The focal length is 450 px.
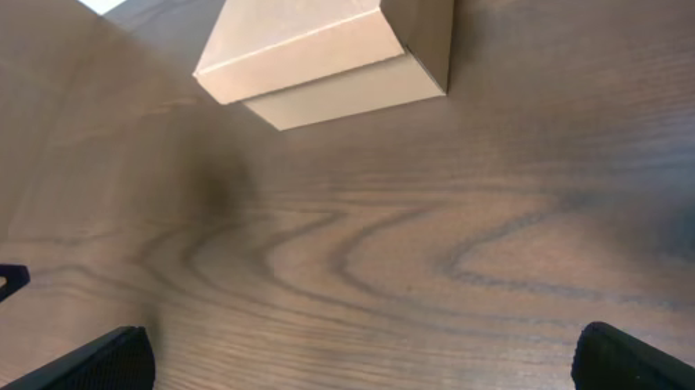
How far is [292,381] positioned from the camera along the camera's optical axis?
35.8 cm

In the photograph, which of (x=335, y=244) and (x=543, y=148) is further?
(x=335, y=244)

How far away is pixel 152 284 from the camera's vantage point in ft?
1.691

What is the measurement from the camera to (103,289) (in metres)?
0.576

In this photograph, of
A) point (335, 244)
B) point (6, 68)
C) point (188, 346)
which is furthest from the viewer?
point (6, 68)

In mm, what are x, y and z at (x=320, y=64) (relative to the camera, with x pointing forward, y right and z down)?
(341, -20, -99)

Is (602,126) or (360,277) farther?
(360,277)

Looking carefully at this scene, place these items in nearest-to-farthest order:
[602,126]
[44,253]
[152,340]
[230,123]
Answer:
[602,126], [152,340], [230,123], [44,253]

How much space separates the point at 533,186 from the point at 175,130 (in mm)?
485

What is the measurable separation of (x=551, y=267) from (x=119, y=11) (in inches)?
39.13

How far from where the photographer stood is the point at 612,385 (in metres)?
0.078

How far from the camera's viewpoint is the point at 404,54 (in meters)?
0.324

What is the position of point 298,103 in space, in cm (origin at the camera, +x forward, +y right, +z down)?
(41.9, -4.5, -8.6)

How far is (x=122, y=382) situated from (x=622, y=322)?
25.3 centimetres

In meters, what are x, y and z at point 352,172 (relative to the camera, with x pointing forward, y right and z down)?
(0.400, 0.005, -0.020)

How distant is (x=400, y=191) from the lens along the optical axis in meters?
0.362

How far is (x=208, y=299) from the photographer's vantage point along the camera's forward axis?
0.451 m

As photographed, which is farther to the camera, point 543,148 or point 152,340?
point 152,340

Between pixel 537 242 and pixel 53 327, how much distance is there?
0.633 metres

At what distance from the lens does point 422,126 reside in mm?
374

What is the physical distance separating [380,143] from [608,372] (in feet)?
1.062

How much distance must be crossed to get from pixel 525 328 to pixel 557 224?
0.225ft

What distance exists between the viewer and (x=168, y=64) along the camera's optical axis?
0.708 metres
